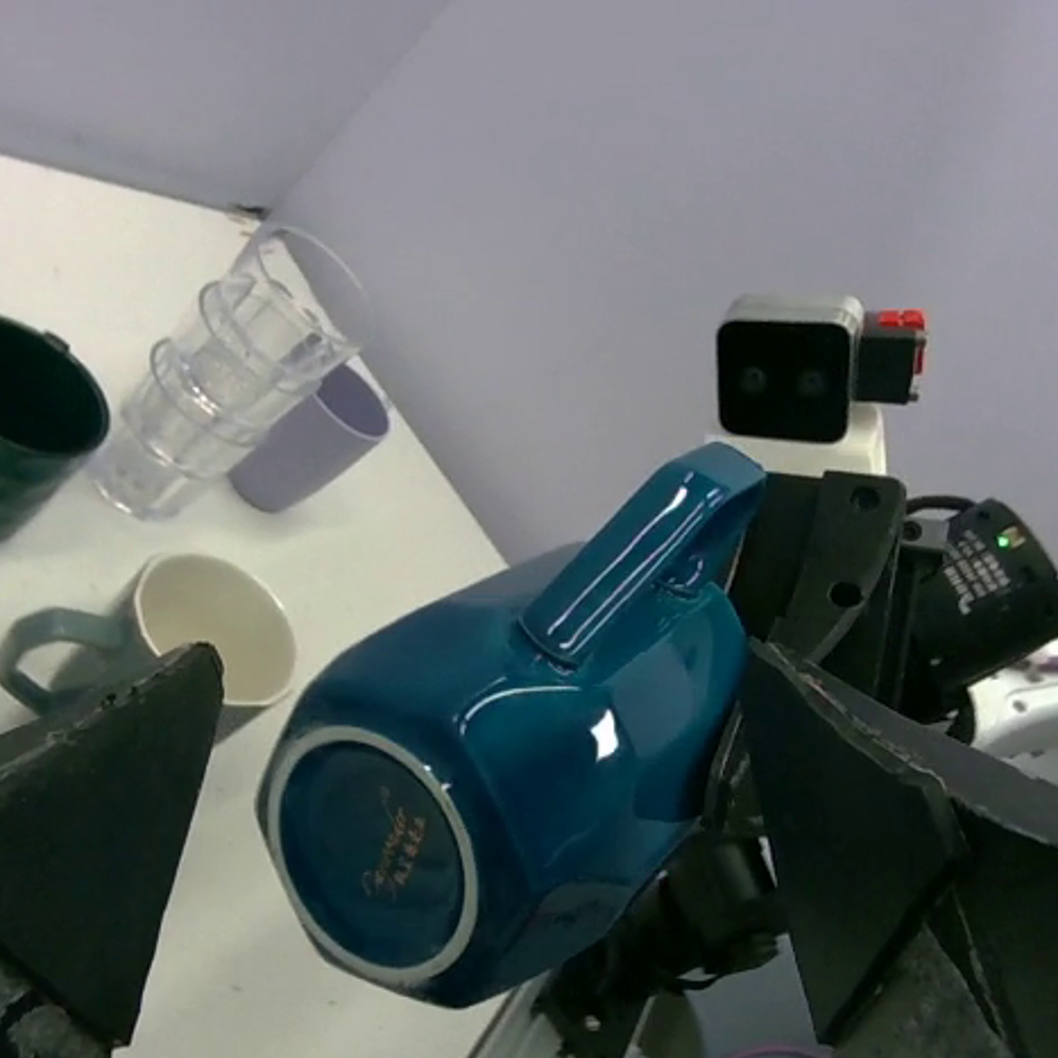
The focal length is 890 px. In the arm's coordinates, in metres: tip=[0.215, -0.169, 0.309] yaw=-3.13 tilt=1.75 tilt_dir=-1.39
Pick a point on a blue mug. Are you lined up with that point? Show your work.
Blue mug: at (488, 775)
Where the gripper would land if lowered straight down: (470, 696)
Offset right in the picture ≈ 0.007 m
Offset up in the picture ≈ -0.012 m
Picture right, in the arm's axes = (cos(yaw), sin(yaw)) = (cos(-3.13), sin(-3.13)) = (-1.000, -0.012)
Picture up, in the arm's axes = (-sin(yaw), cos(yaw)) = (0.012, -1.000)
Move = offset right × picture right + offset up × picture up = 0.007 × (-1.000, -0.012) + (-0.012) × (0.012, -1.000) = (-0.007, 0.012) m
Target = tip + move = (0.215, -0.169) + (-0.007, 0.012) = (0.208, -0.157) m
Distance to move = √((-0.007)² + 0.012²) = 0.014 m
Lined up (within 0.02 m)? 0.014 < 0.02, so yes
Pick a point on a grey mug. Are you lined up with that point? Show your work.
Grey mug: at (184, 599)
Where the gripper would land if lowered straight down: (470, 696)
Offset right in the picture ≈ -0.001 m
Offset up in the picture ≈ 0.216 m
Picture right, in the arm's axes = (cos(yaw), sin(yaw)) = (cos(-3.13), sin(-3.13)) = (-1.000, -0.012)
Picture up, in the arm's axes = (-sin(yaw), cos(yaw)) = (0.012, -1.000)
Move = offset right × picture right + offset up × picture up = -0.001 × (-1.000, -0.012) + 0.216 × (0.012, -1.000) = (0.004, -0.216) m
Target = tip + move = (0.215, -0.169) + (0.004, -0.216) = (0.219, -0.385) m
Distance to move = √(0.004² + (-0.216)²) = 0.216 m
Lined up (within 0.02 m)? 0.216 ≥ 0.02, so no
